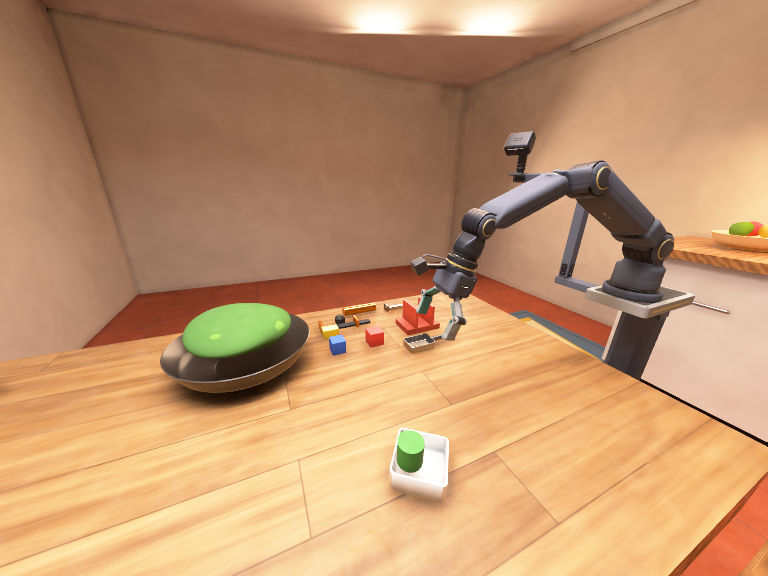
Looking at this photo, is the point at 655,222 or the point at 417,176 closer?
the point at 655,222

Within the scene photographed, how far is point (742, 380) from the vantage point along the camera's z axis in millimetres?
1464

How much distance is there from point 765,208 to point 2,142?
497.8 centimetres

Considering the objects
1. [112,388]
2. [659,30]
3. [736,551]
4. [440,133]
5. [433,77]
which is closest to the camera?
[112,388]

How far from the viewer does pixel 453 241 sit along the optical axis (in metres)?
4.78

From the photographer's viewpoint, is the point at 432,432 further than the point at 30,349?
No

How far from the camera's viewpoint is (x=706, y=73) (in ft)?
6.41

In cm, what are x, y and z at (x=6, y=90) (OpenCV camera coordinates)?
(-253.4, -132.6, 183.0)

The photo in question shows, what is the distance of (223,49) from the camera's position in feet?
9.42

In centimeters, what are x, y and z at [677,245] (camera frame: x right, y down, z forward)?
(185.8, -26.9, 172.6)

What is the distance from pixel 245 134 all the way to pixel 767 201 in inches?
178.29

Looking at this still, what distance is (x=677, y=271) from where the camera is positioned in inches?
64.63

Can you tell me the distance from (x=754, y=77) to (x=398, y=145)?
10.400ft

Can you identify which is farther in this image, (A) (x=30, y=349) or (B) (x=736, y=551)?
(A) (x=30, y=349)

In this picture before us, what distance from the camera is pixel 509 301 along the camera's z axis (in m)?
3.27

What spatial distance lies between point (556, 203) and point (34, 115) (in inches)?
183.94

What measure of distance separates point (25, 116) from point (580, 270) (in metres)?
4.88

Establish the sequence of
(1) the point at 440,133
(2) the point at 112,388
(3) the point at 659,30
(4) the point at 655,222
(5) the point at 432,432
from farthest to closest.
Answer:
1. (1) the point at 440,133
2. (3) the point at 659,30
3. (2) the point at 112,388
4. (4) the point at 655,222
5. (5) the point at 432,432

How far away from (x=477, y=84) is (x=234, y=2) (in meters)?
3.06

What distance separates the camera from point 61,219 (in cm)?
217.3

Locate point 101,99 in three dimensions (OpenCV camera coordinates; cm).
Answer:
(-273.2, -182.3, 263.7)

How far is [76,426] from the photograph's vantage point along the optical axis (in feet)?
1.98

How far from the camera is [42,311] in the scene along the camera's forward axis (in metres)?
1.87
